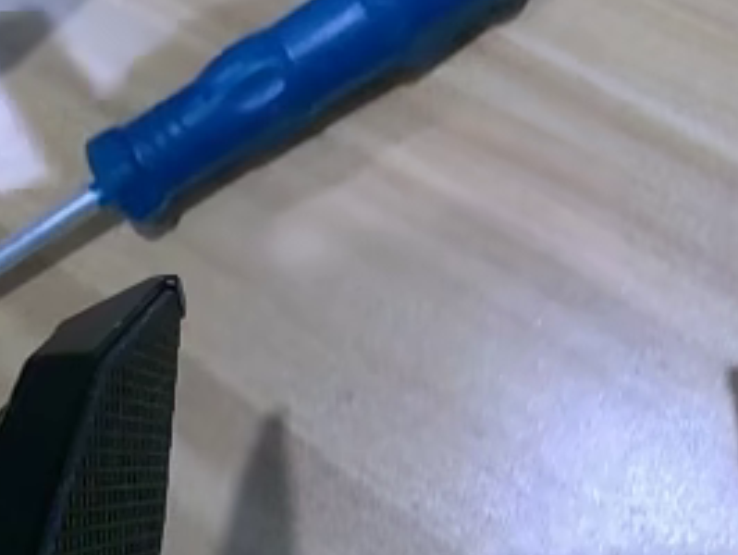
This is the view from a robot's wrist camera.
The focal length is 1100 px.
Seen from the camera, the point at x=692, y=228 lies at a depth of 7.7 inches.
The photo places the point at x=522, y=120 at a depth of 8.2 inches.
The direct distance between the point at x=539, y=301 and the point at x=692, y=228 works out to 1.2 inches.
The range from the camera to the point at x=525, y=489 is 7.3 inches.
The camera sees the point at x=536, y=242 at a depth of 7.9 inches.
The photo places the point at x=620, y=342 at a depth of 7.6 inches.
